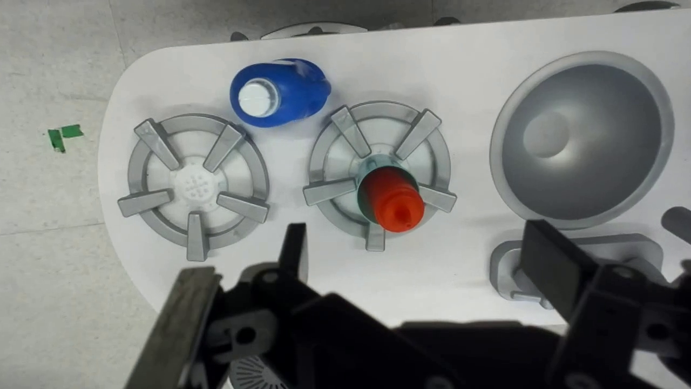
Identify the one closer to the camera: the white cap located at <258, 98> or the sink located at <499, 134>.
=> Looks like the white cap.
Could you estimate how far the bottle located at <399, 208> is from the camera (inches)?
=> It's roughly 10.4 in from the lens.
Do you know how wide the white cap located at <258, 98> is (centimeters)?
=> 2.5 cm or so.
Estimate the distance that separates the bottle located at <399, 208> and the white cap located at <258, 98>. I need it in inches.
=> They're about 4.5 in apart.
